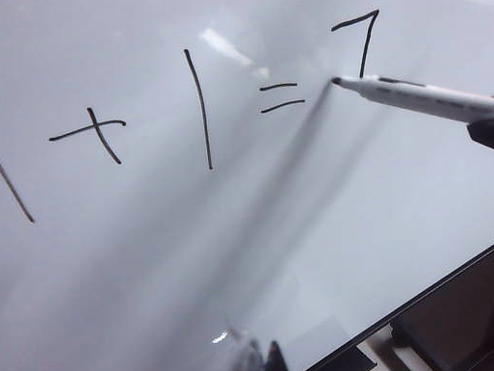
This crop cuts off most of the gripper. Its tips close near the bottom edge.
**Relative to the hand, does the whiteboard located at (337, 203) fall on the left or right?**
right

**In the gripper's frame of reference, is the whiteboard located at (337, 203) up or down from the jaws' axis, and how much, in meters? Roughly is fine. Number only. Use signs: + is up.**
-0.10

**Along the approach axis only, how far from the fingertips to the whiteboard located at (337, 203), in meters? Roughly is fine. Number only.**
0.23

